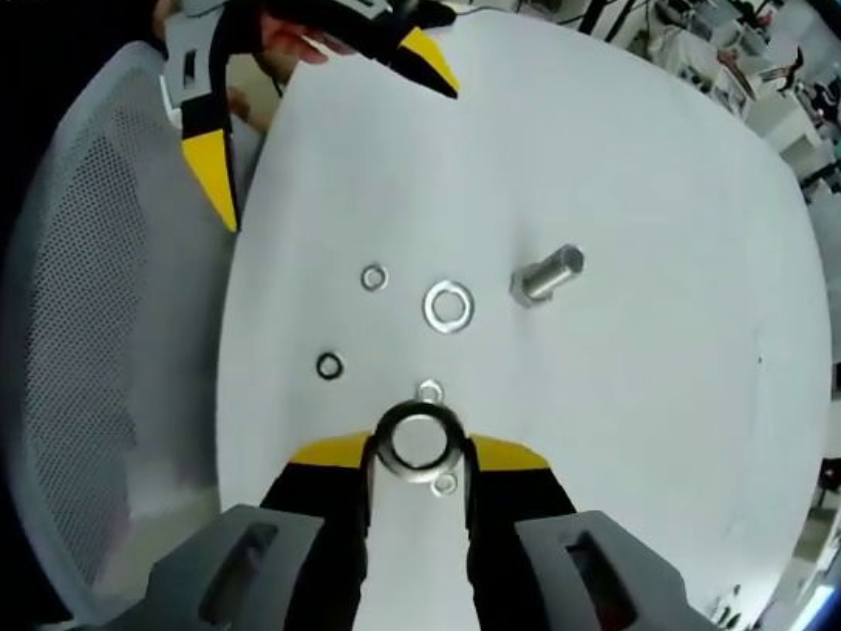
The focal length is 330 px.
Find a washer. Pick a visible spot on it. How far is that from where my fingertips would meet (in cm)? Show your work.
Where the fingertips would meet: pixel (416, 444), depth ≈ 12.5 cm
Washer: pixel (449, 327), depth ≈ 22.5 cm
Ahead = object depth − fingertip depth = 22.5 − 12.5 = 10.0 cm
Right of the fingertips ≈ 2.5 cm
Down from the fingertips ≈ -4.0 cm
Distance = √(ahead² + right² + down²) = √(10.0² + 2.5² + (-4.0)²) = 11.1 cm
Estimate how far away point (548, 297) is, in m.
0.219
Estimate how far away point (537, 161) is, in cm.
26.0
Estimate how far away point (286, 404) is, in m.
0.209
